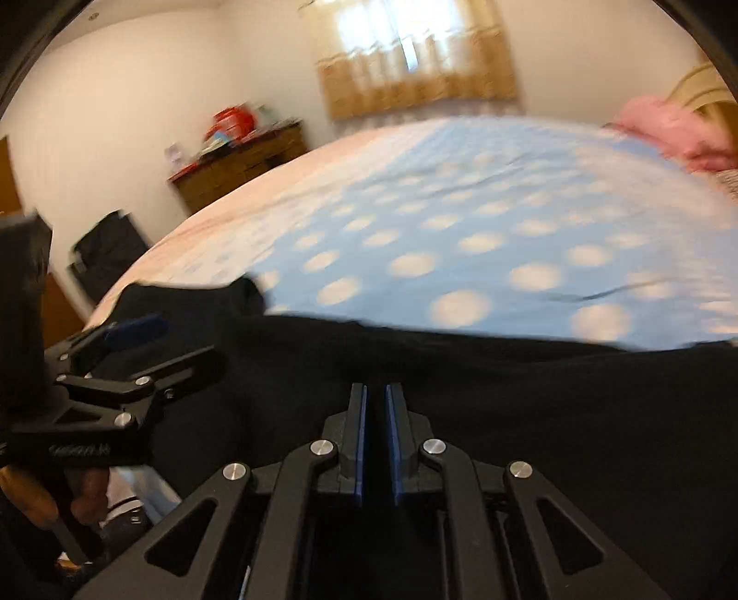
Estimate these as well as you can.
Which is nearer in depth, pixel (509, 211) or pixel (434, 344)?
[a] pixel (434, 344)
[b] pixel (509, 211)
a
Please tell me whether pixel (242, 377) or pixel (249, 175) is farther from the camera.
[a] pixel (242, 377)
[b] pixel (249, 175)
b
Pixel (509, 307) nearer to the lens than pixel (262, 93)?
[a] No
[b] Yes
b
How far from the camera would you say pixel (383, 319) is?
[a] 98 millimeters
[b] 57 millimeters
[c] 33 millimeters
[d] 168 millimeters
d
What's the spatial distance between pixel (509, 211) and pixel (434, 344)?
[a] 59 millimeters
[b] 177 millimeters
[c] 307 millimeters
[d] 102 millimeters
b
